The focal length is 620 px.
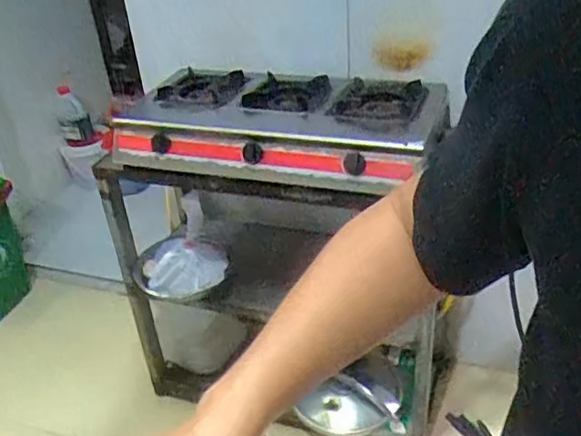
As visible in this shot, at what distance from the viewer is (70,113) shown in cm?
255.6

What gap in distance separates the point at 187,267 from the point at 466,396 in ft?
2.831

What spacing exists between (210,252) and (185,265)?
0.222ft

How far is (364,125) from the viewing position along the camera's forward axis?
123.2cm

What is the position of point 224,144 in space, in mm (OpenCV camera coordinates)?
(-133, -148, 1237)

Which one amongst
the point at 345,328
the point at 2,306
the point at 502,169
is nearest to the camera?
the point at 502,169

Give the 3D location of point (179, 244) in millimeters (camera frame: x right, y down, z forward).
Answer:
(-273, 64, 1512)

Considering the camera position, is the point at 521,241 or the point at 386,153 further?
the point at 386,153

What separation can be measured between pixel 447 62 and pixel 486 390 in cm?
94.3

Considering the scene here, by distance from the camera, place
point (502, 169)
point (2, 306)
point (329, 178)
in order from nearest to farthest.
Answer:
point (502, 169)
point (329, 178)
point (2, 306)

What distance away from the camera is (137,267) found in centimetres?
148.8

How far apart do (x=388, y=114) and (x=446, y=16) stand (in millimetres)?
359

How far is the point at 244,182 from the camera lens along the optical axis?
126.9cm

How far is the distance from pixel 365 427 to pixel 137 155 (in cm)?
91.0

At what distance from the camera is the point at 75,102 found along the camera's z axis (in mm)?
2509

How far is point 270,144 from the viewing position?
1.228 m

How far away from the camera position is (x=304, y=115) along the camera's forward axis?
1.379 m

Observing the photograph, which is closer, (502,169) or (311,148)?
(502,169)

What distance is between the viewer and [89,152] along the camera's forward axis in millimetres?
2790

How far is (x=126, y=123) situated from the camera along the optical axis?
1334 mm

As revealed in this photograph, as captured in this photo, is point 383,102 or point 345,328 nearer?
point 345,328

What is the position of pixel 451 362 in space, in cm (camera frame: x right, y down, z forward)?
(44.4, 39.8, 170.2)

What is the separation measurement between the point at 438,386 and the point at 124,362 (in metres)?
0.927
